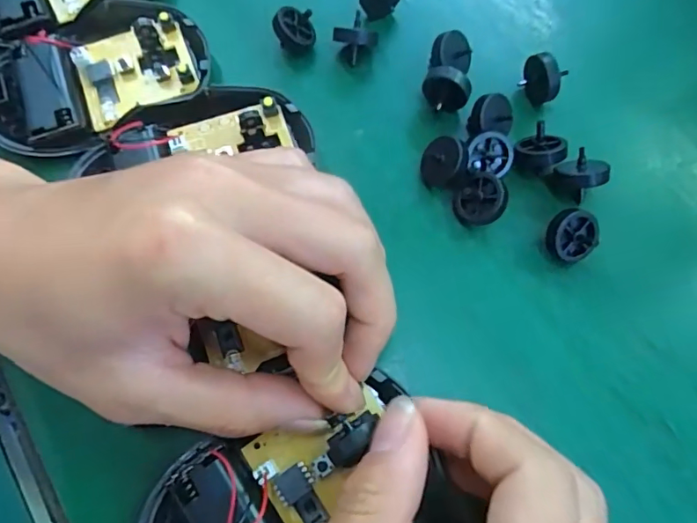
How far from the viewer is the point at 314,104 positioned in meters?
0.224

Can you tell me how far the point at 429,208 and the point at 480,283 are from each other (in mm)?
37

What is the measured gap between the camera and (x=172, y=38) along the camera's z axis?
22.3 cm

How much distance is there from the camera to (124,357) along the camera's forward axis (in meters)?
0.131

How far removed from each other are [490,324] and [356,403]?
6.3 cm

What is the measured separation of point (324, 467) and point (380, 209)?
102 millimetres

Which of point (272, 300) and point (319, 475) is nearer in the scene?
point (272, 300)

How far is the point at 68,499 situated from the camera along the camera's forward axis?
173 mm

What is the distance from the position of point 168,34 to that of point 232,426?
6.84 inches

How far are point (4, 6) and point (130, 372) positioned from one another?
18.7 centimetres

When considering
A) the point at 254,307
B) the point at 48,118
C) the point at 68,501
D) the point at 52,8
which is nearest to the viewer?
the point at 254,307

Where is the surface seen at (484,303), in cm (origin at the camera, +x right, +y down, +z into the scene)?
(5.2, 1.6, 19.0)

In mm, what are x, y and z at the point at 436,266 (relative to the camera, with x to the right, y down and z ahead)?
(34, 2, 196)

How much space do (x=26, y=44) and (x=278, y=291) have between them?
0.179 metres

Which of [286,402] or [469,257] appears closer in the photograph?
[286,402]

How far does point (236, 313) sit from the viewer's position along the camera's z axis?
12.2cm

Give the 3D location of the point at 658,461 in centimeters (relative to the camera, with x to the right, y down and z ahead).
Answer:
(10.6, 6.9, 17.2)

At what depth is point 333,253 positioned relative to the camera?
14.0 centimetres

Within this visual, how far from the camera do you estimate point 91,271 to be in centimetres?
11.6

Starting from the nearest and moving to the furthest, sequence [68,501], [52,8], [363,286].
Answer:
[363,286], [68,501], [52,8]

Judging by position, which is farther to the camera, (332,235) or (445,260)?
(445,260)

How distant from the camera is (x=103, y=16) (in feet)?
0.726

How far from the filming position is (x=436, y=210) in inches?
8.03
